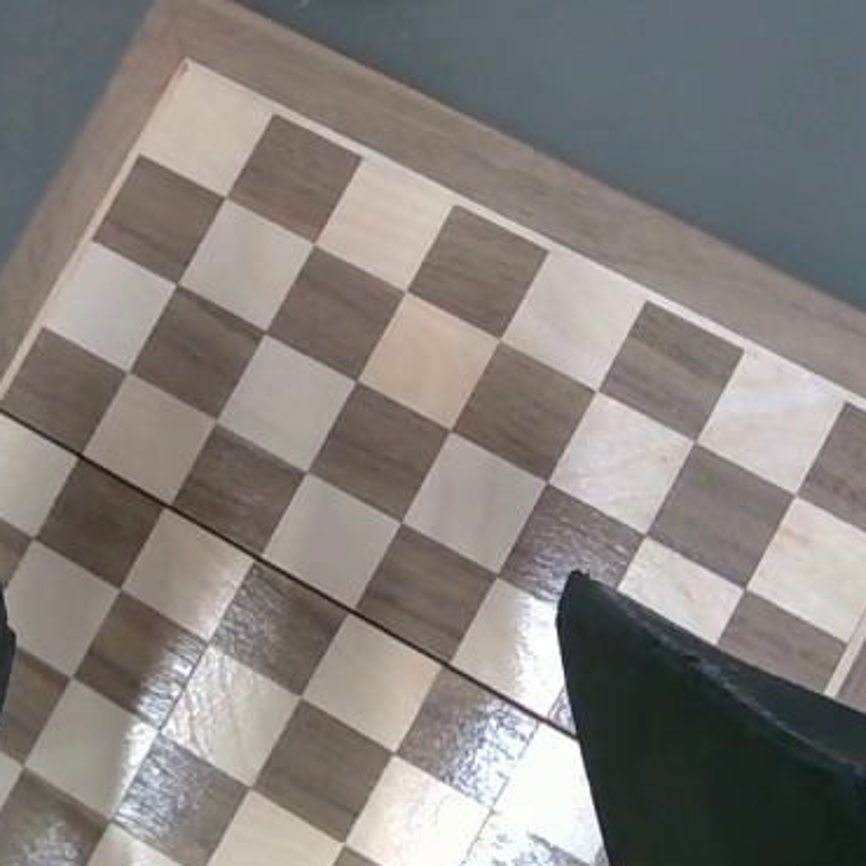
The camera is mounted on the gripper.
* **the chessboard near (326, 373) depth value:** 10.5 in
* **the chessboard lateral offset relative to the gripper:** 0.4 in to the right
